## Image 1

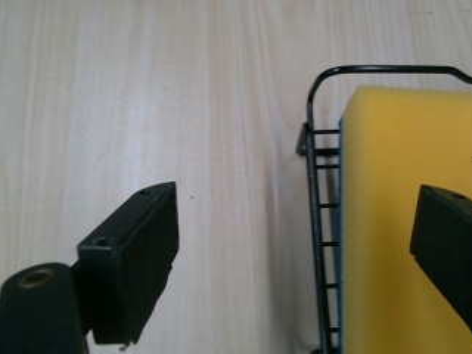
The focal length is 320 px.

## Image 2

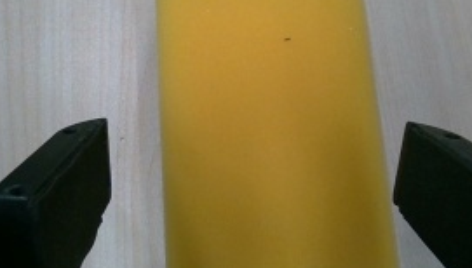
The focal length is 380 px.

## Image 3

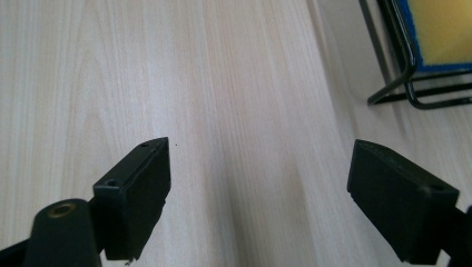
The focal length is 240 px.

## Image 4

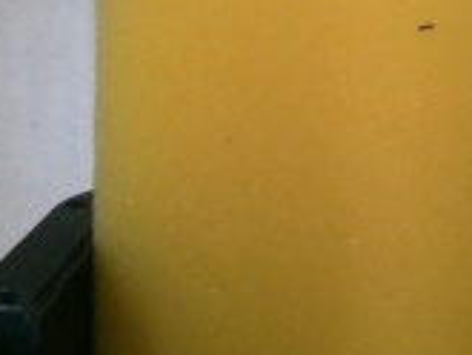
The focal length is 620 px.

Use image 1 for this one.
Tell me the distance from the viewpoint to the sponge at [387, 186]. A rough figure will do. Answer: 0.11 meters
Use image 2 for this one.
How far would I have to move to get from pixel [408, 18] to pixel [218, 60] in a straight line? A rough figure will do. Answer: 0.09 meters
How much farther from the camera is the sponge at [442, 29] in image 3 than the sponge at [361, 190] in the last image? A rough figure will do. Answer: 0.03 meters
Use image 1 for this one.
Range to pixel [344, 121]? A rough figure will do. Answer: 0.13 meters
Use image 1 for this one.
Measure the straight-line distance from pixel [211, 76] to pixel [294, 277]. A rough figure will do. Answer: 0.13 meters
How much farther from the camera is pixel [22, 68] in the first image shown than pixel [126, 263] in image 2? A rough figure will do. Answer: 0.06 meters
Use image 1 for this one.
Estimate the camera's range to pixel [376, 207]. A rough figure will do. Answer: 0.11 meters
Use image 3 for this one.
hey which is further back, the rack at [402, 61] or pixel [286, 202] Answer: pixel [286, 202]
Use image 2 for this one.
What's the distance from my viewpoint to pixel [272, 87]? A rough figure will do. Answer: 0.12 meters
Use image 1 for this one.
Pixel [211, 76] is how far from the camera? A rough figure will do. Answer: 0.20 meters
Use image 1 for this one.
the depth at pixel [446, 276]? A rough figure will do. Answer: 0.07 meters
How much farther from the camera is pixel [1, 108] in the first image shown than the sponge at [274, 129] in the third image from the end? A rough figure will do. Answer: 0.08 meters
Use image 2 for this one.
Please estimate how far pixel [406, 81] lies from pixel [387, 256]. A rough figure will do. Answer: 0.07 meters
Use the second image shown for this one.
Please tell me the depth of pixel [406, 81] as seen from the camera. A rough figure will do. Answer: 0.16 meters
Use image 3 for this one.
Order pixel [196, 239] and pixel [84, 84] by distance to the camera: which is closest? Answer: pixel [196, 239]
